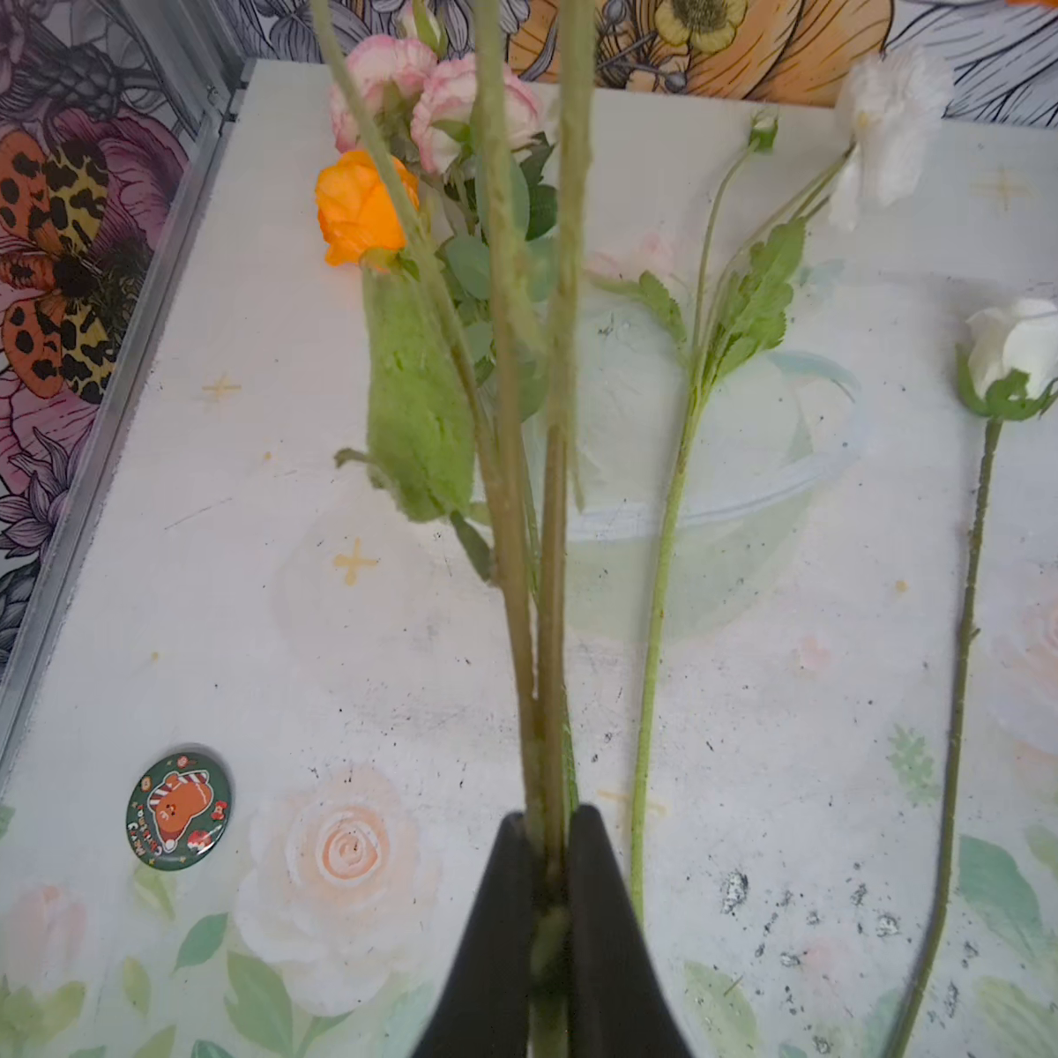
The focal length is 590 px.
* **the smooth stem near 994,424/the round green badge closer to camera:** round green badge
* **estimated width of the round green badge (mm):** 49
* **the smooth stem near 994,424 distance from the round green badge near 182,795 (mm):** 472
